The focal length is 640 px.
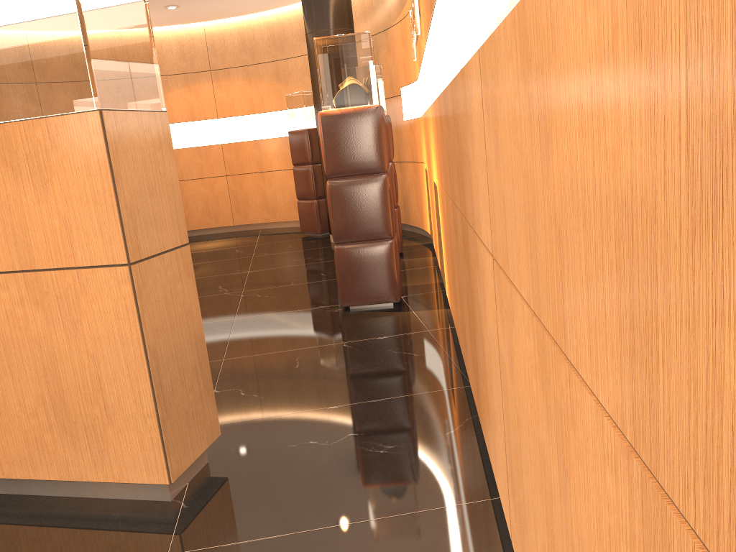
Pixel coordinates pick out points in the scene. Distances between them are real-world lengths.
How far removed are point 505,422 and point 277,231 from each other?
8.72 metres

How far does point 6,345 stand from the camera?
7.80ft

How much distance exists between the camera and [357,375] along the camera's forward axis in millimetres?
3523

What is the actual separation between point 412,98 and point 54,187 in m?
5.90

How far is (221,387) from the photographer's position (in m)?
3.57

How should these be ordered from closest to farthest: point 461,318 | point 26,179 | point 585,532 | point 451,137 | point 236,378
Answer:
1. point 585,532
2. point 26,179
3. point 451,137
4. point 461,318
5. point 236,378

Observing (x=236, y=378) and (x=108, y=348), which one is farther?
(x=236, y=378)

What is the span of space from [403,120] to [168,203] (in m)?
6.02

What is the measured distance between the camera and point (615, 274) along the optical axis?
635 millimetres

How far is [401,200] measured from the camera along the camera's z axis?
858 cm

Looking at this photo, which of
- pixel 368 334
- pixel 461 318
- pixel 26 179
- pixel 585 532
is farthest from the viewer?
pixel 368 334

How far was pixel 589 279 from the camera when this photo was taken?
28.9 inches

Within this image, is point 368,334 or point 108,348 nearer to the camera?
point 108,348

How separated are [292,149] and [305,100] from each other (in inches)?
28.3

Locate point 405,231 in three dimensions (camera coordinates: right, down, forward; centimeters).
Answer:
(50, -61, 868)

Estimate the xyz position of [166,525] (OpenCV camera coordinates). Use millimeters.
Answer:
(-720, 889, 2276)

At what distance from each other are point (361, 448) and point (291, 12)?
835 centimetres

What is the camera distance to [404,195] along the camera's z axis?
847 centimetres

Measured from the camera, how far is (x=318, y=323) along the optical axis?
463cm

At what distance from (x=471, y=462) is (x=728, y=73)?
2.26 m

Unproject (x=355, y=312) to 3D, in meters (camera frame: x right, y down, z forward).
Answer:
(-0.10, 0.28, 4.83)

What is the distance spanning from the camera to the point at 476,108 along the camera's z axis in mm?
1688

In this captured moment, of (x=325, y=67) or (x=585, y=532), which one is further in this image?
(x=325, y=67)
